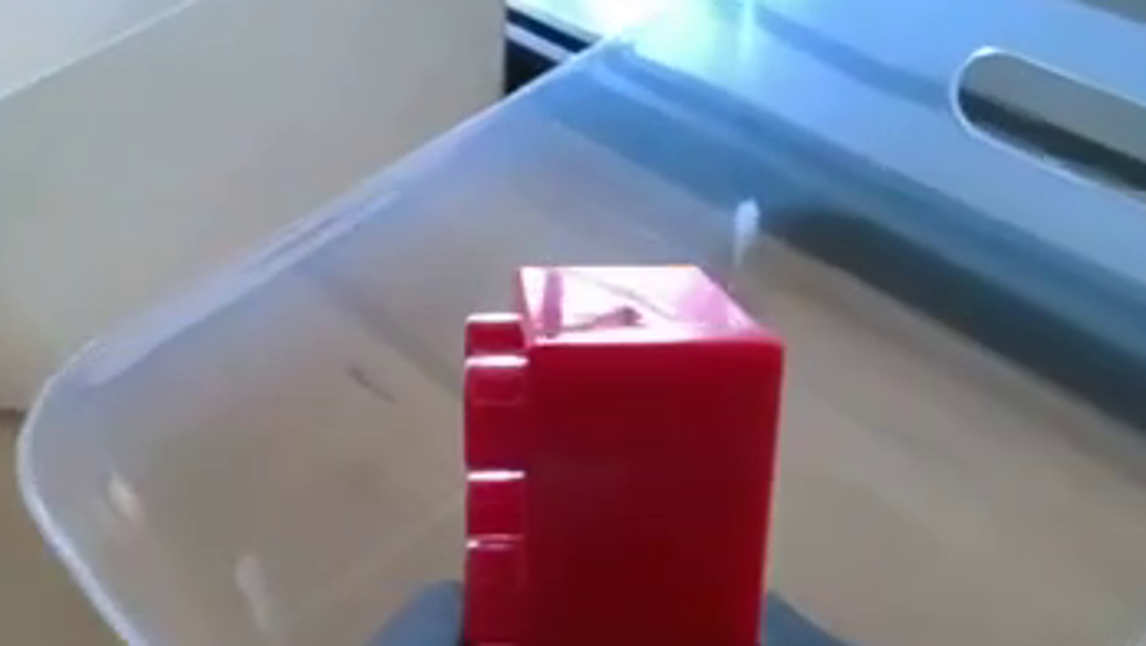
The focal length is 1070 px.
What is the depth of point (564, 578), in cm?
8.4
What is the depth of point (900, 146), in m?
0.250
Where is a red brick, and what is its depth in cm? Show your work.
Pixel: (620, 561)
Opposite edges: (465, 634), (755, 638)
Size in pixels = √((755 - 465)² + (638 - 634)²) = 290 px
True size ≈ 2.4 cm
Distance = focal length × true size / size in pixels = 1070 × 2.4 / 290 = 8.9 cm
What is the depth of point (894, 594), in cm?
21.3
